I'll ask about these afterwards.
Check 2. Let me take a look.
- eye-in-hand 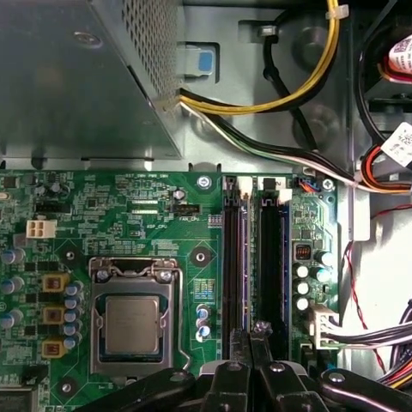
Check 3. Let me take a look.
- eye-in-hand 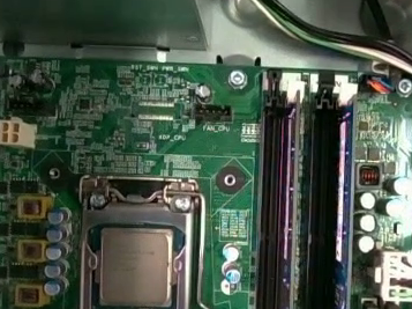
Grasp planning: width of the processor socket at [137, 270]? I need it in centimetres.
3 cm
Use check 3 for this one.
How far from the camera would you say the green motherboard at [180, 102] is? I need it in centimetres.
20 cm
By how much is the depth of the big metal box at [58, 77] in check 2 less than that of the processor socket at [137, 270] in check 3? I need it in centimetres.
10 cm
